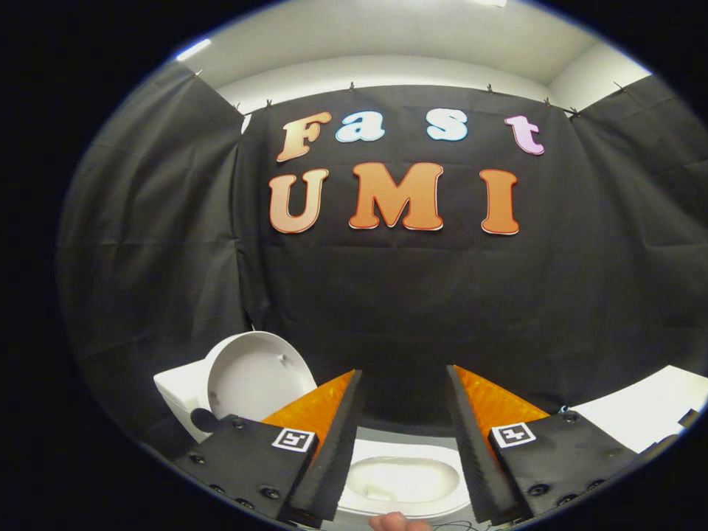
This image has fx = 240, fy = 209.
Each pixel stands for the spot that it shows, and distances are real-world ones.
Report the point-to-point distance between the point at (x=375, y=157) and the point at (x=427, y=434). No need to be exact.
Straight-line distance, the point at (x=375, y=157) to the point at (x=427, y=434): 164 centimetres.
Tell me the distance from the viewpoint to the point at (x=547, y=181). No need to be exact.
As far as I can tell, the point at (x=547, y=181) is 81 centimetres from the camera.
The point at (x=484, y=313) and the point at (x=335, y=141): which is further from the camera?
Comparing how far the point at (x=484, y=313) and the point at (x=335, y=141) are from the camera, the farther is the point at (x=335, y=141).
